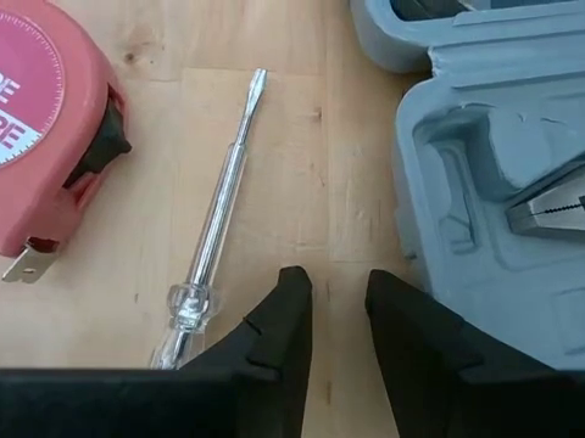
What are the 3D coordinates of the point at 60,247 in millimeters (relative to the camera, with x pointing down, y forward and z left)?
(7, 104, 60)

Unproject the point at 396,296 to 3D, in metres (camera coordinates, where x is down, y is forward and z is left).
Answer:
(0.017, 0.087, -0.023)

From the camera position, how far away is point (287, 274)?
104 mm

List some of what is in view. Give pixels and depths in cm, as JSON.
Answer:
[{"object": "slim screwdriver", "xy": [215, 237], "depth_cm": 10.8}]

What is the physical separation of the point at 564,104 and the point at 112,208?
0.400 ft

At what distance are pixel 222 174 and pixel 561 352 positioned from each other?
10.4cm

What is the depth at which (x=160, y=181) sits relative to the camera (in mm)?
112

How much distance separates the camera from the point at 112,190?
11.0 cm

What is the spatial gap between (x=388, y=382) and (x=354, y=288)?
0.089ft

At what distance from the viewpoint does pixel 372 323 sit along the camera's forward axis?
10.4cm

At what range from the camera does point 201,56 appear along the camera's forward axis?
120mm

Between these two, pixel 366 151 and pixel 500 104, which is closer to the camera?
pixel 500 104

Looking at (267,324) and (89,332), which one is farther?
(89,332)

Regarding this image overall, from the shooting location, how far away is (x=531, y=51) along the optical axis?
3.94 inches

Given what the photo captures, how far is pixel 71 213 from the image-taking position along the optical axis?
0.336 ft

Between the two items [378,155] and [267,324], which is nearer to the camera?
[267,324]

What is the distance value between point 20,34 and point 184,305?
7.5cm

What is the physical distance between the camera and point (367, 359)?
107 millimetres
